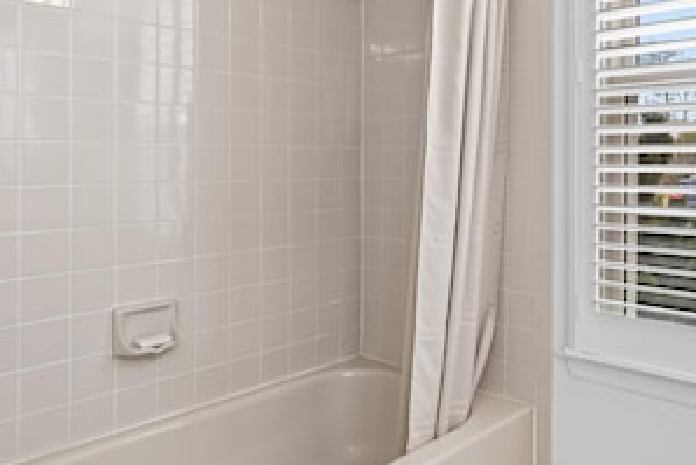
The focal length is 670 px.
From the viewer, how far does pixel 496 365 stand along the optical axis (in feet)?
6.87

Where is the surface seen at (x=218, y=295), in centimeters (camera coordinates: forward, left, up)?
(215, 38, -18)

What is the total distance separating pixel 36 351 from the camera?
6.05 feet

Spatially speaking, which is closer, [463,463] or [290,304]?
[463,463]

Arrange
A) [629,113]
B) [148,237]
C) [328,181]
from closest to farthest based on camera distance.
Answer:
[629,113] < [148,237] < [328,181]

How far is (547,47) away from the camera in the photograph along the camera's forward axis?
184cm

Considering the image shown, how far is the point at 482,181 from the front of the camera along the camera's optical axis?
6.14ft

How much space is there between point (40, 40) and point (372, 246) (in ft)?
4.09

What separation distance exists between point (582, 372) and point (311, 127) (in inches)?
46.9

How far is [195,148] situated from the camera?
2050 millimetres

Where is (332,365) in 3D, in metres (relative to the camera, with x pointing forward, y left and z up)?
(2.49, 0.03, -0.47)

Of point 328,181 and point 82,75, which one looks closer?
point 82,75

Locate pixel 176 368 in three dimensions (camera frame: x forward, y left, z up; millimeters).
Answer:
(2093, 477, -383)

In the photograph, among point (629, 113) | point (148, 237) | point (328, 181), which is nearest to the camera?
point (629, 113)

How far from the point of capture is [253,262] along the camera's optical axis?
87.5 inches

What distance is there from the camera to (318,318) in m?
2.43

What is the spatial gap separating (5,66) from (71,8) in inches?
8.6

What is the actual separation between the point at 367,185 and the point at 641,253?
108cm

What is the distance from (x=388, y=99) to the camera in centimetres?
236

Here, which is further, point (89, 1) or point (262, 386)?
point (262, 386)

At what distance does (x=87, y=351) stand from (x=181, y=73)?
80 cm

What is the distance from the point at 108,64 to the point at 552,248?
1326 mm

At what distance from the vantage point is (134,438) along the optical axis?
1.99 meters
